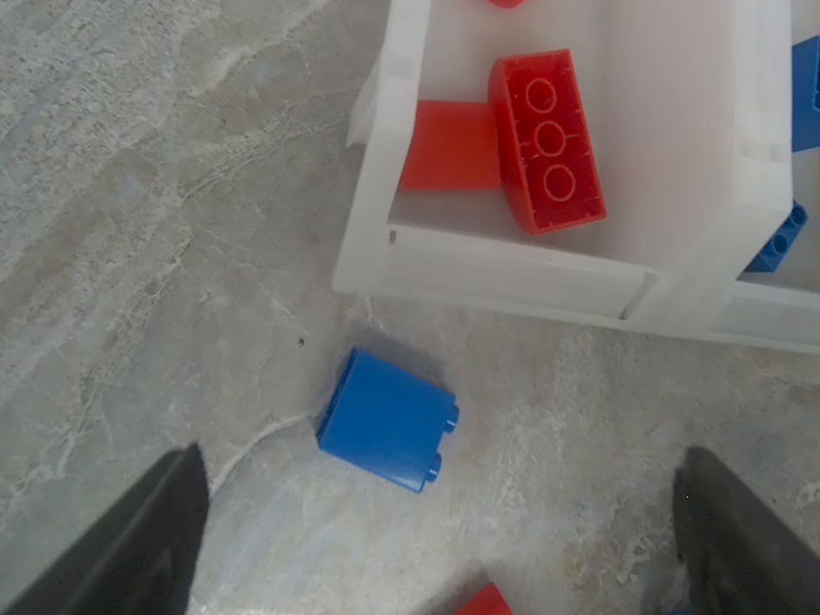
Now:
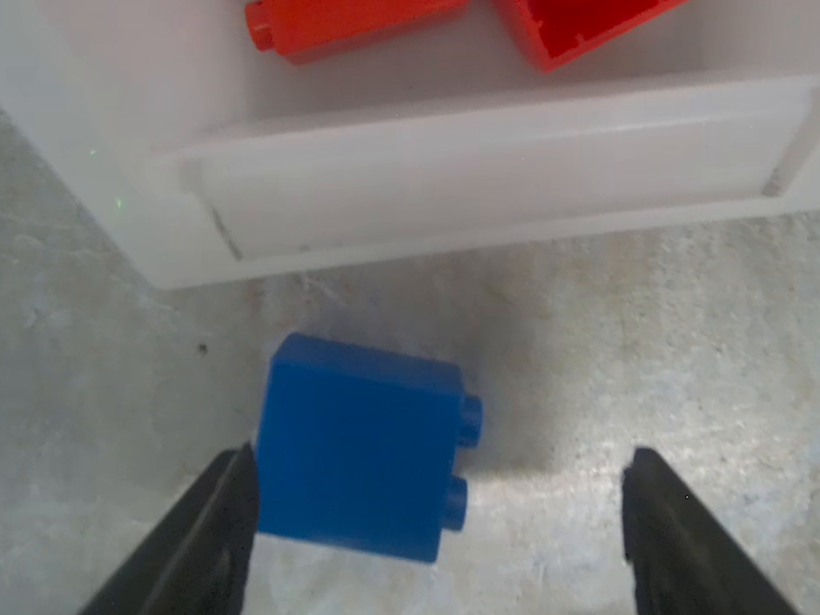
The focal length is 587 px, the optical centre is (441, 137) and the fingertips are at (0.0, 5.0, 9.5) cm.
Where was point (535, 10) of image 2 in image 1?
[533, 203]
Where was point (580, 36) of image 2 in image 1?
[551, 222]
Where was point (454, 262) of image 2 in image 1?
[459, 321]
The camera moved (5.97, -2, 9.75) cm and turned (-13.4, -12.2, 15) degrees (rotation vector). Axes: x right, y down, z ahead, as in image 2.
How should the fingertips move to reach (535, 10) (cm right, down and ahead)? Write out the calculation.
Match in image 1: (533, 203)
Lens distortion: small
Corrected for the turn = (533, 203) rotated by (13.4, 12.2, -15) degrees = (664, 21)
Disparity in x = 664 - 535 = 129 px
Pixels from centre = 664 - 441 = 223 px
Depth = (focal length * move right - pixels from centre * move ahead) / disparity = (587 * 5.97 - 223 * 9.75) / 129 = (3504.39 - 2174.25) / 129 = 1330.14 / 129 = 10.3 cm
Right of the camera = (x - centre x) * depth / focal length = (535 - 441) * 10.3 / 587 = 1.6 cm
Down from the camera = (y - centre y) * depth / focal length = (10 - 137) * 10.3 / 587 = -2.2 cm
Offset = (right, down, depth) - fingertips = (1.6, -2.2, 10.3) - (0.0, 5.0, 9.5) = (1.6, -7.2, 0.8) cm
Would the fingertips close on that exact spot? no
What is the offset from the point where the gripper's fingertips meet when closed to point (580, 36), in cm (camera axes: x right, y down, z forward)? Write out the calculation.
Match in image 1: (551, 222)
Lens distortion: small
Corrected for the turn = (551, 222) rotated by (13.4, 12.2, -15) degrees = (688, 35)
Disparity in x = 688 - 580 = 108 px
Pixels from centre = 688 - 441 = 247 px
Depth = (focal length * move right - pixels from centre * move ahead) / disparity = (587 * 5.97 - 247 * 9.75) / 108 = (3504.39 - 2408.25) / 108 = 1096.14 / 108 = 10.1 cm
Right of the camera = (x - centre x) * depth / focal length = (580 - 441) * 10.1 / 587 = 2.4 cm
Down from the camera = (y - centre y) * depth / focal length = (36 - 137) * 10.1 / 587 = -1.7 cm
Offset = (right, down, depth) - fingertips = (2.4, -1.7, 10.1) - (0.0, 5.0, 9.5) = (2.4, -6.7, 0.6) cm
Would the fingertips close on that exact spot? no
